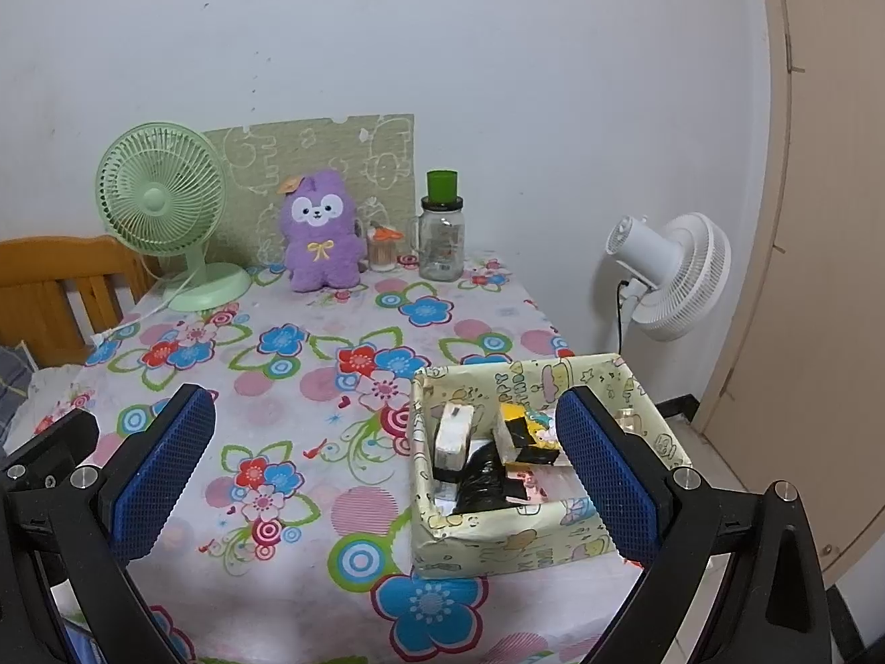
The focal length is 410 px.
Hey, how wide's the purple plush toy?
A: 52.1 centimetres
B: 20.3 centimetres
C: 12.6 centimetres
D: 32.5 centimetres
=> C
Estimate the distance between the camera and the yellow paper-lined box.
A: 11.2 centimetres
B: 3.5 centimetres
C: 6.2 centimetres
D: 20.2 centimetres
=> D
